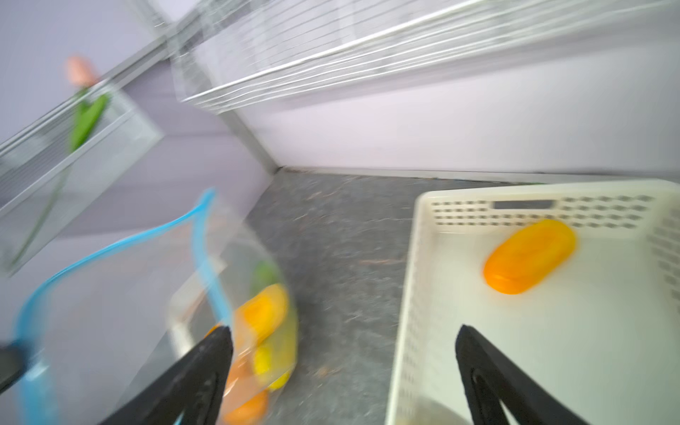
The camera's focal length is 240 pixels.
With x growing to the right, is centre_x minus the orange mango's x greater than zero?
No
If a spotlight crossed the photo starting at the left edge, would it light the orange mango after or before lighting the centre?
After
